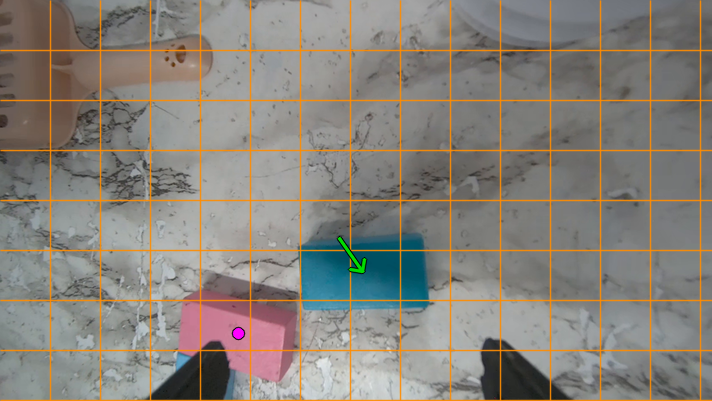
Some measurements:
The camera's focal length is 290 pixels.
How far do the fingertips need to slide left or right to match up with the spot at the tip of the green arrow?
Right: 0.006 meters.

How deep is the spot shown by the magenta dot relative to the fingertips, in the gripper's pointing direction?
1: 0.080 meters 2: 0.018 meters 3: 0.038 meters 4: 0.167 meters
3

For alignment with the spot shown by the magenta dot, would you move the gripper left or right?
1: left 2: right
1

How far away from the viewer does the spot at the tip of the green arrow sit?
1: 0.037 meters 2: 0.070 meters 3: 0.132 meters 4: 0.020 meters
3

